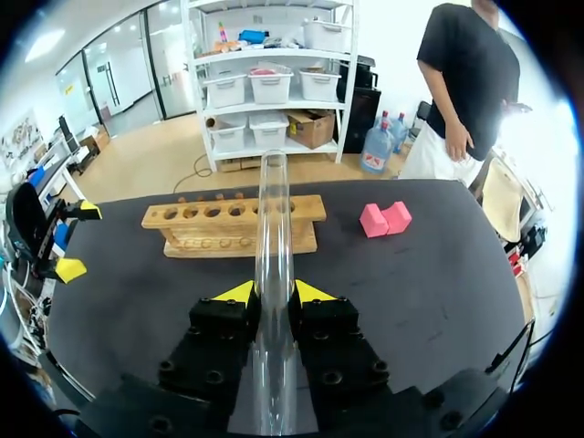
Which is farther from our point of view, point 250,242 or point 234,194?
point 234,194

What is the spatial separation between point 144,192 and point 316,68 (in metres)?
1.928

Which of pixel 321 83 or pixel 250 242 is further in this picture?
pixel 321 83

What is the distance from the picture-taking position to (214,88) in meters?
1.065

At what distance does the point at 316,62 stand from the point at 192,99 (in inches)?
90.85

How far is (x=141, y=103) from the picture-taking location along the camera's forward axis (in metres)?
3.040

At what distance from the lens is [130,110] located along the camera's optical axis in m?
2.910

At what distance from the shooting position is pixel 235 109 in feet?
3.984

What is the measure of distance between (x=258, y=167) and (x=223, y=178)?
327 mm

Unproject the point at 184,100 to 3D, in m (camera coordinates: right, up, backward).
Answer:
(-1.644, 1.927, -2.626)

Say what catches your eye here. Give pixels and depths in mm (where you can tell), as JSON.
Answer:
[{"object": "pink block", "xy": [383, 220], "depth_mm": 276}, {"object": "test tube", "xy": [272, 229]}, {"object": "wooden rack", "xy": [233, 224], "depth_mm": 216}]

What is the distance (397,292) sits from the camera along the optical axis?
0.763 ft

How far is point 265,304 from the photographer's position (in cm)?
9.4

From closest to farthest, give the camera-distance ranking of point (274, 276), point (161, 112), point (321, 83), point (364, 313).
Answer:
point (274, 276), point (364, 313), point (321, 83), point (161, 112)

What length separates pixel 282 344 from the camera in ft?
0.277

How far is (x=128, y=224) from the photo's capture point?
1.004ft

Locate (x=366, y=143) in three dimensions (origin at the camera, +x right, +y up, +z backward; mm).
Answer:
(766, 612, -1520)

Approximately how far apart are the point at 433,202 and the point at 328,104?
120.6cm
